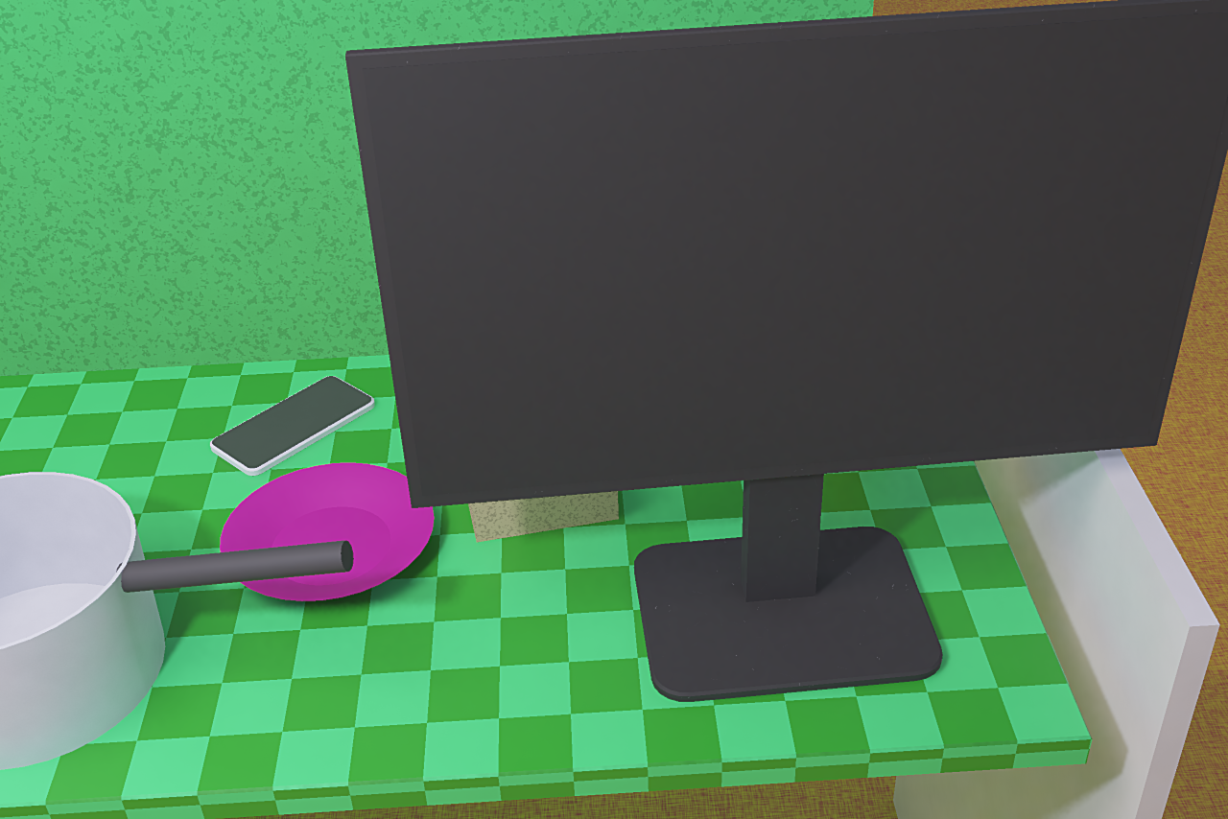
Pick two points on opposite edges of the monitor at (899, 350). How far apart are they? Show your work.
Physical span ≈ 54.6 cm
Edges: (393, 384), (1183, 332)
Span in the image = √((1183 − 393)² + (384 − 332)²) = 792 px
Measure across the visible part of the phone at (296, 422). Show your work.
Physical span ≈ 14.6 cm
Edges: (227, 461), (357, 389)
Span in the image = √((357 − 227)² + (461 − 389)²) = 149 px
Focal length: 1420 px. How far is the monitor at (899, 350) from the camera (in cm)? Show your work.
Distance from the camera = focal length × physical span ÷ span in the image = 1420 × 54.6 ÷ 792 = 97.9 cm
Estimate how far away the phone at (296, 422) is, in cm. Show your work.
Distance from the camera = focal length × physical span ÷ span in the image = 1420 × 14.6 ÷ 149 = 139.1 cm
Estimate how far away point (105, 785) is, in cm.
99.9
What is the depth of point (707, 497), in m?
1.237
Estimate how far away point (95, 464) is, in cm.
130.2
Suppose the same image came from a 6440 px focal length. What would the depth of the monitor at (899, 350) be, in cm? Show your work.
Distance from the camera = focal length × physical span ÷ span in the image = 6440 × 54.6 ÷ 792 = 444.0 cm
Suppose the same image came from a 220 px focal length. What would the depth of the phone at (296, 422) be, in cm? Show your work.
Distance from the camera = focal length × physical span ÷ span in the image = 220 × 14.6 ÷ 149 = 21.6 cm
